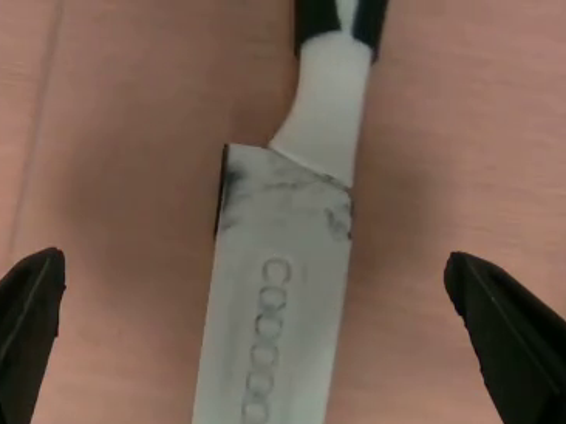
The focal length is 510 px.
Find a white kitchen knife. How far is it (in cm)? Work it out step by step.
Pixel: (283, 217)
Edge pixels: (215, 261), (345, 280)
Size in the image = sqrt((345 - 215)**2 + (280 - 261)**2) = 131 px
True size ~ 4.4 cm
Depth = focal length * true size / size in the image = 510 * 4.4 / 131 = 17.1 cm
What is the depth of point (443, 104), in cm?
18.4
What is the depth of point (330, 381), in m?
0.172
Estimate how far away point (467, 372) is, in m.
0.179
